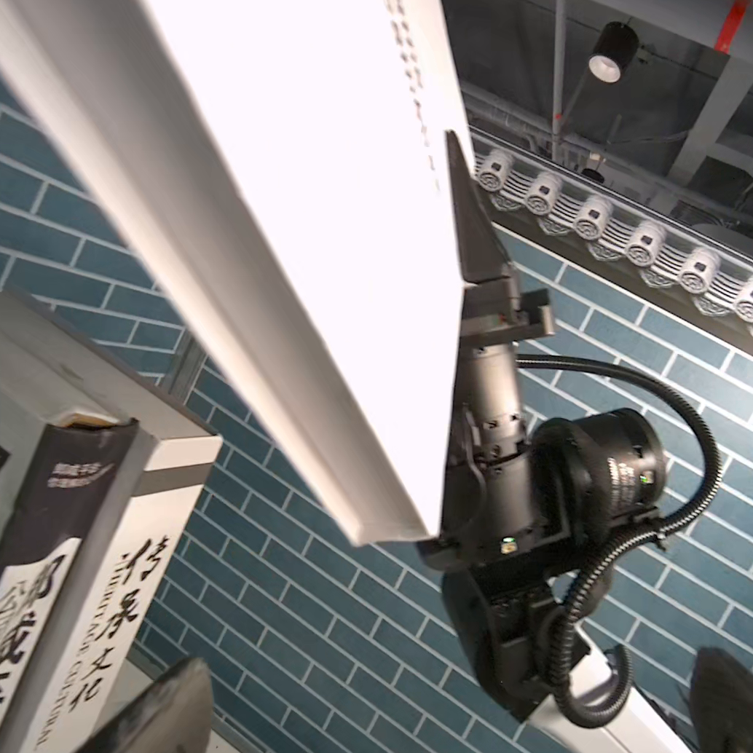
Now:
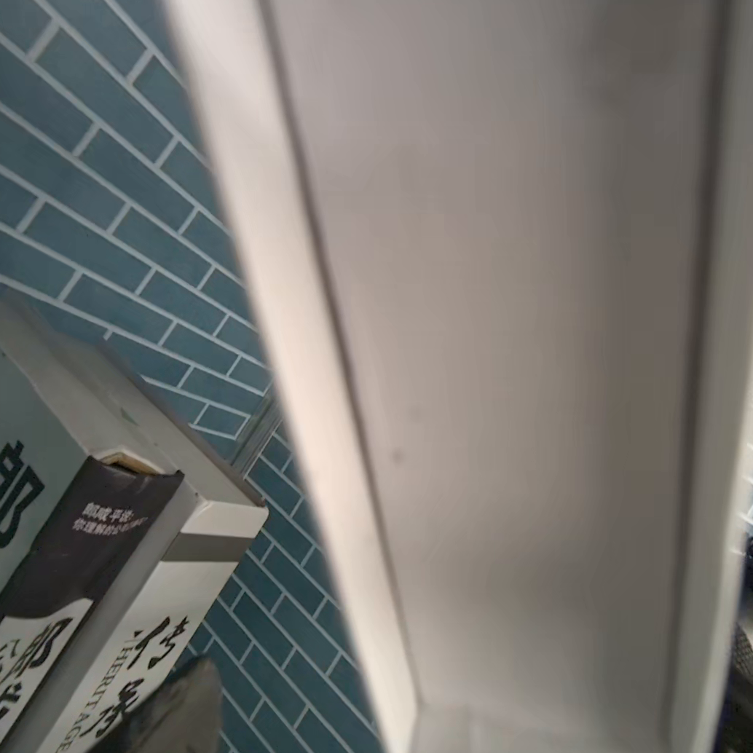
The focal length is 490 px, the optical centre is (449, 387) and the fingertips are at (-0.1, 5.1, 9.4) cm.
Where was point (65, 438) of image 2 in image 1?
[17, 410]
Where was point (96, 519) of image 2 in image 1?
[67, 475]
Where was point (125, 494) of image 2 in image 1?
[89, 451]
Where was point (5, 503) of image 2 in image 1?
out of view
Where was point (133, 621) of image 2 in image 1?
[120, 547]
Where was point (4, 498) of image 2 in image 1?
out of view
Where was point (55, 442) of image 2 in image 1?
[9, 413]
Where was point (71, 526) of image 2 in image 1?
[46, 485]
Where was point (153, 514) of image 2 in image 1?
[118, 461]
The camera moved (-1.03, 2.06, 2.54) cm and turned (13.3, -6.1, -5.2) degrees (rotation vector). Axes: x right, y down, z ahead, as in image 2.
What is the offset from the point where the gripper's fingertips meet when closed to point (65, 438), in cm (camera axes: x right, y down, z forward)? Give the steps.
In image 1: (17, 410)
Lens distortion: small
Without the rotation = (17, 410) rotated by (-13.3, 6.1, 5.2) degrees = (87, 485)
Disparity in y = 485 − 438 = 47 px
Pixels from centre = 485 − 387 = 98 px
Depth = (focal length × move down − pixels from centre × move ahead) / disparity = (490 × 2.06 − 98 × 2.54) / 47 = (1009.4 − 248.92) / 47 = 760.48 / 47 = 16.2 cm
Right of the camera ≈ -12.7 cm
Down from the camera ≈ 1.5 cm
From the fingertips = (right, down, depth) − fingertips = (-12.7, 1.5, 16.2) − (-0.1, 5.1, 9.4) = (-12.6, -3.6, 6.8) cm
Is that point where the fingertips would close? no
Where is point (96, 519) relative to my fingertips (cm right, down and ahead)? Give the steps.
In image 1: (67, 475)
Lens distortion: small
Without the rotation = (67, 475) rotated by (-13.3, 6.1, 5.2) degrees = (114, 555)
Disparity in y = 555 − 519 = 36 px
Pixels from centre = 555 − 387 = 168 px
Depth = (focal length × move down − pixels from centre × move ahead) / disparity = (490 × 2.06 − 168 × 2.54) / 36 = (1009.4 − 426.72) / 36 = 582.68 / 36 = 16.2 cm
Right of the camera ≈ -11.6 cm
Down from the camera ≈ 4.0 cm
From the fingertips = (right, down, depth) − fingertips = (-11.6, 4.0, 16.2) − (-0.1, 5.1, 9.4) = (-11.5, -1.1, 6.8) cm
Is that point where the fingertips would close? no
